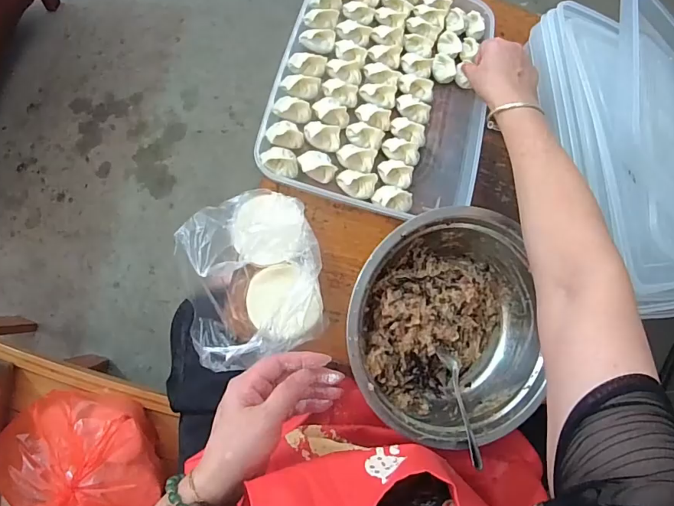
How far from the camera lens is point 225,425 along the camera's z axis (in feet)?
1.142

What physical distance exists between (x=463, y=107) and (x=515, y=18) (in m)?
0.211

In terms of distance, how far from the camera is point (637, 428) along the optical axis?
22.5 cm

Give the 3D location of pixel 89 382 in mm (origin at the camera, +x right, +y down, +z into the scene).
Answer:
(-363, 192, 609)

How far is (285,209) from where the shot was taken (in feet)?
1.584

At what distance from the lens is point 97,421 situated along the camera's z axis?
1.736ft

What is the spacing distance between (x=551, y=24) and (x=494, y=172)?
22.2 cm

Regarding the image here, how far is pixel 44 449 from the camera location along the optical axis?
0.450 m

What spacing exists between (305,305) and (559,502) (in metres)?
0.291

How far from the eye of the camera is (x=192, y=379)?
0.550 meters

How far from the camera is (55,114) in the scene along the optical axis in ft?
3.385

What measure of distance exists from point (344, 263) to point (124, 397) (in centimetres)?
36.3

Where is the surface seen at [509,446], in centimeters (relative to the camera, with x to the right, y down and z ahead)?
(20.8, 23.3, 50.8)

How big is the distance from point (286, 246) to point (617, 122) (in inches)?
15.87

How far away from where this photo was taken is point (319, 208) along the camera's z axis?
543mm

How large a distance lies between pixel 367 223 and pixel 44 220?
2.883ft

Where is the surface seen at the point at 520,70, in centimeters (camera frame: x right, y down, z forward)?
(21.1, -20.7, 48.1)

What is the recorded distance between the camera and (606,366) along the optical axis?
0.272 meters
